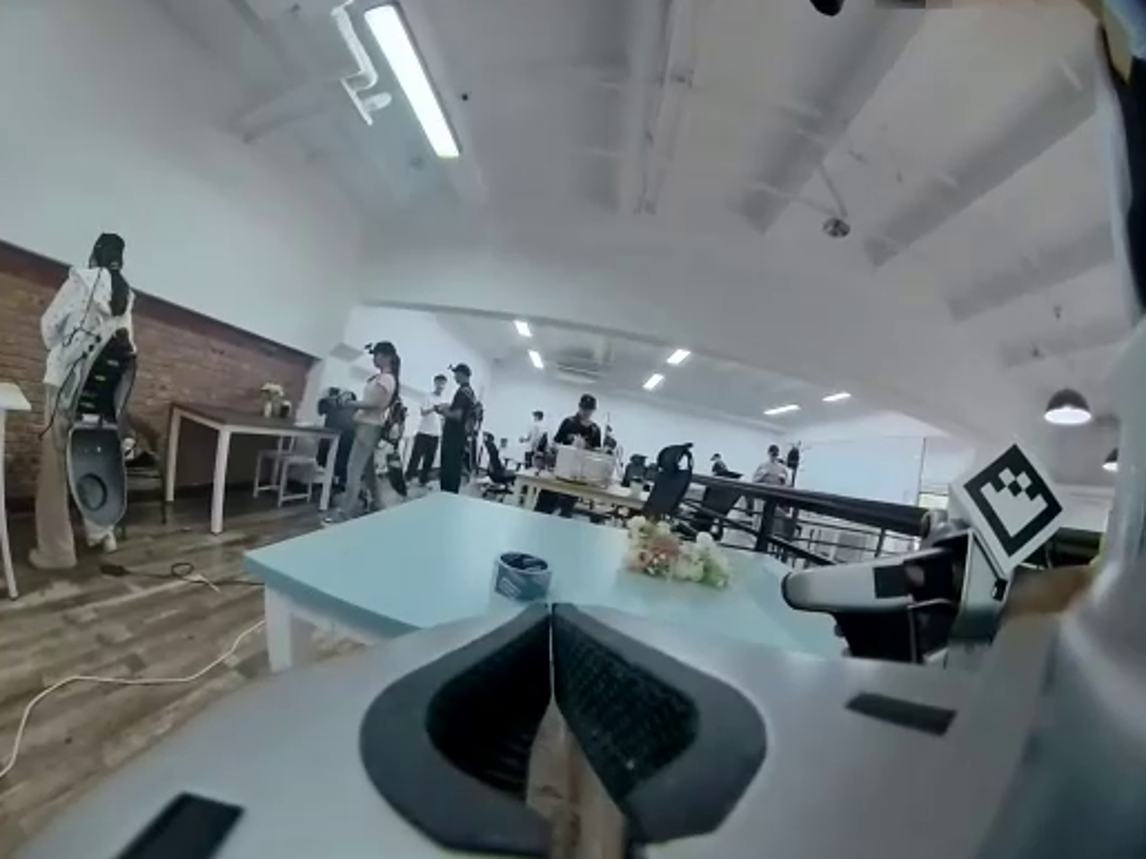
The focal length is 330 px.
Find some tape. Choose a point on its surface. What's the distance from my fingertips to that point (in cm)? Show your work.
Where the fingertips would meet: at (569, 598), depth ≈ 11.0 cm
Tape: at (524, 579), depth ≈ 45.5 cm
Ahead = object depth - fingertip depth = 45.5 - 11.0 = 34.5 cm
Right of the fingertips ≈ -3.9 cm
Down from the fingertips ≈ 13.8 cm
Total distance = √(ahead² + right² + down²) = √(34.5² + (-3.9)² + 13.8²) = 37.4 cm
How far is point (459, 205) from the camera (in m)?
3.094
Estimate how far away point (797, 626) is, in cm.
47.6
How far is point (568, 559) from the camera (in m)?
0.697
